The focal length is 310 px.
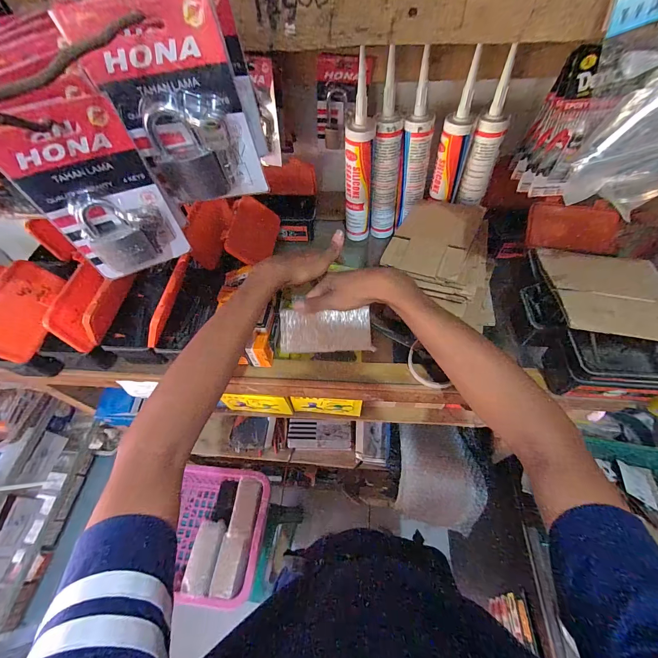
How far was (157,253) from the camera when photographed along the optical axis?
0.226m

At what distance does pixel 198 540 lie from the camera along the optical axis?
85.4 centimetres

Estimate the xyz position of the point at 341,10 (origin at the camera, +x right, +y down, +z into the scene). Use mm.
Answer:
(9, -213, 209)

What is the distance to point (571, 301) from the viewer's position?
39.6cm

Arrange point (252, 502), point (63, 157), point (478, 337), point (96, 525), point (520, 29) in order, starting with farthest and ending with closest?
point (252, 502) → point (478, 337) → point (96, 525) → point (520, 29) → point (63, 157)

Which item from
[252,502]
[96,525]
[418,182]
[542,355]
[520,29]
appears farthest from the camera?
[252,502]

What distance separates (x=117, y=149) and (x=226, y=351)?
0.750 feet

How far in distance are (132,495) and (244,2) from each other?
39.3 cm

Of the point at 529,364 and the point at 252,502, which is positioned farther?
the point at 252,502

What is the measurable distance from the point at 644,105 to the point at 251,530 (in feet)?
3.407

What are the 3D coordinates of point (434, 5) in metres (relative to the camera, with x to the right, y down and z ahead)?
(0.069, -0.211, 0.204)

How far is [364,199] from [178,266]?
33.7 cm

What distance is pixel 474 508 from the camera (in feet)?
2.238

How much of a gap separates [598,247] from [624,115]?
0.373 meters

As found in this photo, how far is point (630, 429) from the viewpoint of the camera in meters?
0.810

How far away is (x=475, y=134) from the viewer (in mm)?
486

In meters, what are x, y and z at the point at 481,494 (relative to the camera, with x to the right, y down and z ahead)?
(0.336, 0.364, 0.686)

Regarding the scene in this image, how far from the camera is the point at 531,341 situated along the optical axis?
47.7cm

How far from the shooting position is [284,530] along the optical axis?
1.245 meters

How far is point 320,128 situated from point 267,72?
0.375ft

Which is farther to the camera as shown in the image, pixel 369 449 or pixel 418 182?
pixel 369 449

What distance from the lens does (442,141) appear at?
1.640ft

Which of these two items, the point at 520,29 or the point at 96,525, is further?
the point at 96,525
